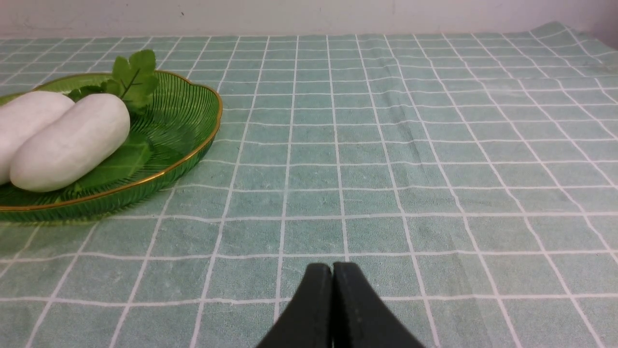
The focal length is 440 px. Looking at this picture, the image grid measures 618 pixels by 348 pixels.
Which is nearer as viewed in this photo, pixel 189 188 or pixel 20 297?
pixel 20 297

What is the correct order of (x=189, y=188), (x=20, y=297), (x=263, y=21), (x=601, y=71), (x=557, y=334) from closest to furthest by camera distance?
1. (x=557, y=334)
2. (x=20, y=297)
3. (x=189, y=188)
4. (x=601, y=71)
5. (x=263, y=21)

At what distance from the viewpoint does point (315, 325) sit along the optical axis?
84 millimetres

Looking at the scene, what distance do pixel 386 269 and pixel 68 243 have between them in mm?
236

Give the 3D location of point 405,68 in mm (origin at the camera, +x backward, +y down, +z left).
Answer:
(-604, -156, -120)

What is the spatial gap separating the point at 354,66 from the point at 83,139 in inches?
14.53

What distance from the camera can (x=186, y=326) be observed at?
27.0 cm

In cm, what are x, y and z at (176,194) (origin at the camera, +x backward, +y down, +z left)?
(-37.1, 1.1, 12.0)

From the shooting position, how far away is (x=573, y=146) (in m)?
0.430

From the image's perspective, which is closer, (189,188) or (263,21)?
(189,188)

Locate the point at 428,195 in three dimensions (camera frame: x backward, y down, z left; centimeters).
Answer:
(-37.1, 1.2, -9.3)

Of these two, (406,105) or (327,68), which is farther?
(327,68)

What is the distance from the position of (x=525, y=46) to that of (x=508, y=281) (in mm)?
488

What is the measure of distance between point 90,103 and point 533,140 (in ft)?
1.397

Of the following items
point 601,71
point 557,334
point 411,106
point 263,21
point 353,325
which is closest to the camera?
point 353,325

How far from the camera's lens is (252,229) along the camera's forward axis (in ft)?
1.115

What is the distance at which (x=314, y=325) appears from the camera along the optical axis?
0.084 meters

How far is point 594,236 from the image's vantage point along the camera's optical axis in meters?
0.328

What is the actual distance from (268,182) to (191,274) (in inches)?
4.57

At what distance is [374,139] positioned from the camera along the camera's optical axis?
451 mm

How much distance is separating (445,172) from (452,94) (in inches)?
6.69

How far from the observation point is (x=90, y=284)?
29.6 centimetres

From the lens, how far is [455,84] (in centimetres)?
55.5
